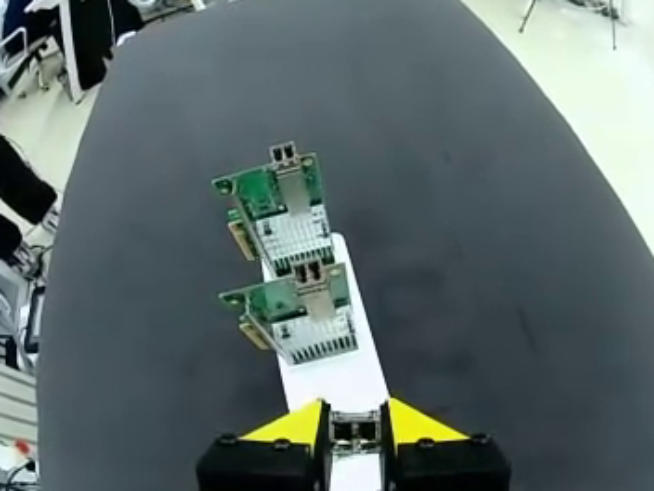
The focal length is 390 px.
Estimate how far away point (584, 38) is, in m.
1.899
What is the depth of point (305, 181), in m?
0.235
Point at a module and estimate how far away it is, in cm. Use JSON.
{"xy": [275, 214], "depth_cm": 25.6}
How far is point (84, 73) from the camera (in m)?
1.757
